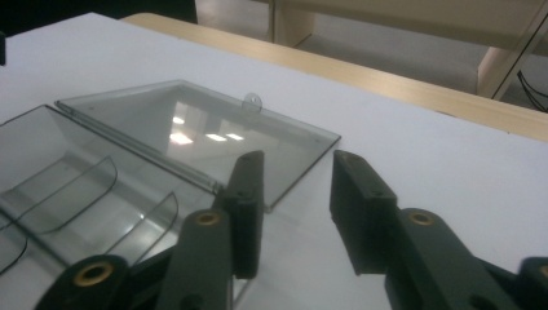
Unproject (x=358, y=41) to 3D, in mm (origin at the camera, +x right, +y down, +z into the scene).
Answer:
(631, -841, 2056)

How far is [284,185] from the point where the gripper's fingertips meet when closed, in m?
0.093

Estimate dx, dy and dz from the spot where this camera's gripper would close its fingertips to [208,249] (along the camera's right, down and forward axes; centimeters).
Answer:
(-2.3, 1.1, -5.4)

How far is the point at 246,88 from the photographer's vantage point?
0.299 m

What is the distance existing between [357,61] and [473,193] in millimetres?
1797

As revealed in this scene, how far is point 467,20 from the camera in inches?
48.46

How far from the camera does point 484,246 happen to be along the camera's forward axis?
0.173 metres

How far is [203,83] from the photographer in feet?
1.004

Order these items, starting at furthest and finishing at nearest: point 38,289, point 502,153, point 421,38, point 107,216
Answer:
point 421,38, point 502,153, point 107,216, point 38,289

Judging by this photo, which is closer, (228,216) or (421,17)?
(228,216)

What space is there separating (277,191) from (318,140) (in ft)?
0.223

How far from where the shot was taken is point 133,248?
0.166m

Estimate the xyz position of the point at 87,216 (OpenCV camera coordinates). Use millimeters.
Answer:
(-121, 39, 181)

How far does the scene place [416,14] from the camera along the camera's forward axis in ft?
4.317

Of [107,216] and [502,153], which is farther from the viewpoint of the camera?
[502,153]

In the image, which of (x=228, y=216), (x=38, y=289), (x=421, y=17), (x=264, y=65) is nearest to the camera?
(x=228, y=216)

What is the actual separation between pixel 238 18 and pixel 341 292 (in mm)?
2541

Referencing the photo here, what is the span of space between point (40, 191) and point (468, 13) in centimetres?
157.5

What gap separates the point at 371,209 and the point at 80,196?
198mm

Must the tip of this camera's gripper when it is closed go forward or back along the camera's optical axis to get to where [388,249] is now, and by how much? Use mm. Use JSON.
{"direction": "back", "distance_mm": 40}

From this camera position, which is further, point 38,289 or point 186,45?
point 186,45

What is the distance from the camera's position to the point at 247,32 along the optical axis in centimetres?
212.9

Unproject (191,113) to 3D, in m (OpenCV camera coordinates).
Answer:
(-0.077, -0.041, 0.265)

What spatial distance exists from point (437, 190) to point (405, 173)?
25 mm

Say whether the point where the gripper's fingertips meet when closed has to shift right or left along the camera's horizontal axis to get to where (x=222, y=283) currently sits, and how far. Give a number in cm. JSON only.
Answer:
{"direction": "left", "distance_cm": 1.8}

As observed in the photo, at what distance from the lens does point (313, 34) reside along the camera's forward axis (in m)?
2.139

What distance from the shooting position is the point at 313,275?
0.158 metres
